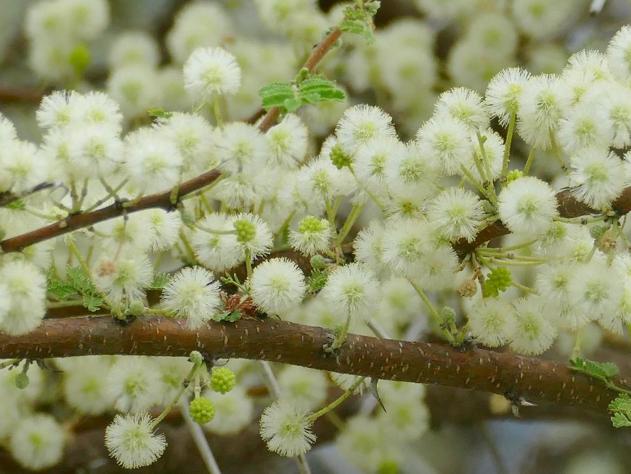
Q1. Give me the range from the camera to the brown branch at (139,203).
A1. 0.230 m

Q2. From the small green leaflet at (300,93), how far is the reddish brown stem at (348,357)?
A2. 0.057 m

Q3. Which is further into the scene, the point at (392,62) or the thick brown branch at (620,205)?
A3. the point at (392,62)

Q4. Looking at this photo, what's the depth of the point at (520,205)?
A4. 0.240 m

